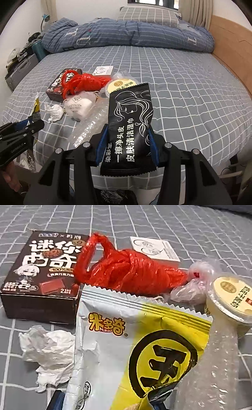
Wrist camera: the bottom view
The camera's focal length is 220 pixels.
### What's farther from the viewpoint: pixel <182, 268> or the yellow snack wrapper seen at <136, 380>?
Seen from the camera, of pixel <182, 268> and the yellow snack wrapper seen at <136, 380> the further one is pixel <182, 268>.

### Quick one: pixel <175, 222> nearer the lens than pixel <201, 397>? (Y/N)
N

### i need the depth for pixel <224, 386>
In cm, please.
The camera's distance to pixel <224, 386> comes out to 18.0 cm.

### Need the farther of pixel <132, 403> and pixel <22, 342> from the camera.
Of the two, pixel <132, 403> and pixel <22, 342>, the farther is pixel <22, 342>.

